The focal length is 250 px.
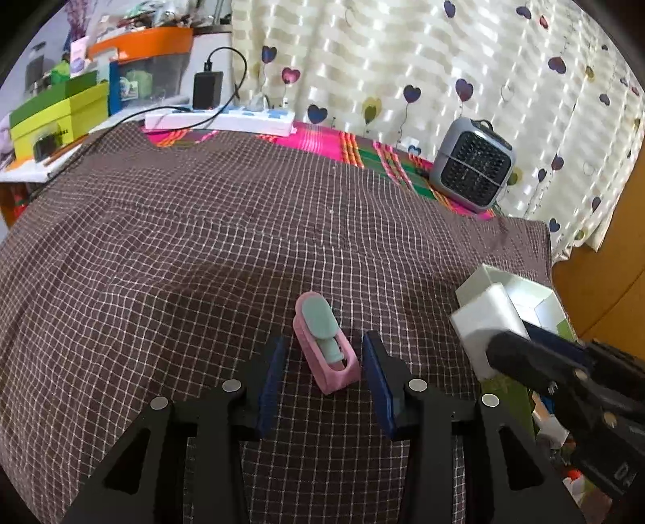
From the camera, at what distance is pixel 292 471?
0.084 meters

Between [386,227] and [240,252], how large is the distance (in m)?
0.127

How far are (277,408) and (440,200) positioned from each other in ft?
1.106

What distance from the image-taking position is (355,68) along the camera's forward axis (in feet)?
1.359

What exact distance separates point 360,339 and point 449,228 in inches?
7.25

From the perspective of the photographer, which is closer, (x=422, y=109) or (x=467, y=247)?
(x=467, y=247)

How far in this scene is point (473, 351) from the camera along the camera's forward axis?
100mm

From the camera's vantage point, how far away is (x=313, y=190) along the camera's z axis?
0.223 metres

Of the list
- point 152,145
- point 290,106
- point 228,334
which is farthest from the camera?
point 290,106

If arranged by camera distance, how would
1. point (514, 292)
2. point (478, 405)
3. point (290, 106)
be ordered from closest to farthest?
point (478, 405), point (514, 292), point (290, 106)

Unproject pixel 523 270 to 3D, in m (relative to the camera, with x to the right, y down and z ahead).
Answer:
(0.261, -0.003, 0.242)

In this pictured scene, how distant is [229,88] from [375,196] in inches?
20.04

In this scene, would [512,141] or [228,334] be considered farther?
[512,141]

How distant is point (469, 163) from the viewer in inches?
11.30

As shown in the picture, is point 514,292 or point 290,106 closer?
point 514,292

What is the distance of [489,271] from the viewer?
15.7cm

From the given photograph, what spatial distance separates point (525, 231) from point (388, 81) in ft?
1.402

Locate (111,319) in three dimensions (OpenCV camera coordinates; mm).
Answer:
(-118, 26, 101)

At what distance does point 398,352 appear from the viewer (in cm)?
13.7

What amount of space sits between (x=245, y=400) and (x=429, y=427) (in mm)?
58

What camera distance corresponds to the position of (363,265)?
0.177 m

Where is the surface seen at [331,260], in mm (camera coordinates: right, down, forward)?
(7, -9, 173)

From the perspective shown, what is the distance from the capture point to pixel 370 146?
398mm
